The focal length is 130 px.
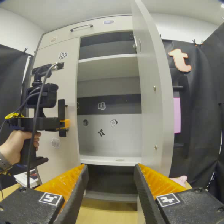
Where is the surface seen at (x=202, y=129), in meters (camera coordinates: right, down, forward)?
(0.747, 0.151, 0.798)

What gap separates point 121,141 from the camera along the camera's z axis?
651 mm

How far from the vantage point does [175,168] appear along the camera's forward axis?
2.733ft

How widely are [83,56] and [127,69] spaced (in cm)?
29.3

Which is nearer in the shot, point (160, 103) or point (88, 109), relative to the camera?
point (160, 103)

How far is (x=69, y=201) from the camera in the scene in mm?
65

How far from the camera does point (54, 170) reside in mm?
443

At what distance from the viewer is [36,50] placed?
0.487m

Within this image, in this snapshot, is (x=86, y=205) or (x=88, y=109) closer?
(x=86, y=205)

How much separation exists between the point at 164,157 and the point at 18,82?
4.393 ft

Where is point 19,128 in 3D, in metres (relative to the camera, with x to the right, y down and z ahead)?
(-0.204, 0.037, 0.208)

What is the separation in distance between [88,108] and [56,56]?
0.372 metres

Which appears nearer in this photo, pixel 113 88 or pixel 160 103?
pixel 160 103

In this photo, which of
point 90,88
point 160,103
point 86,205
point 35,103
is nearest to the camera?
point 160,103

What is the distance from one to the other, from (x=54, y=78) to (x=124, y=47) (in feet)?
1.280

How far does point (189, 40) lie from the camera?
2.792 feet

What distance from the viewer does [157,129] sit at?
0.158 meters

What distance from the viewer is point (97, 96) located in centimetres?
68.1

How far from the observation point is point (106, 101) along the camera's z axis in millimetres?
669

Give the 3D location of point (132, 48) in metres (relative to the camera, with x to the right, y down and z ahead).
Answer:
(0.109, -0.387, 0.560)

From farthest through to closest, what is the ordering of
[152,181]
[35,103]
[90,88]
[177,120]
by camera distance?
1. [177,120]
2. [90,88]
3. [35,103]
4. [152,181]

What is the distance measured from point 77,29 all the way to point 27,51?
3.208ft

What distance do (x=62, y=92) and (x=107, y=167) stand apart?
519mm
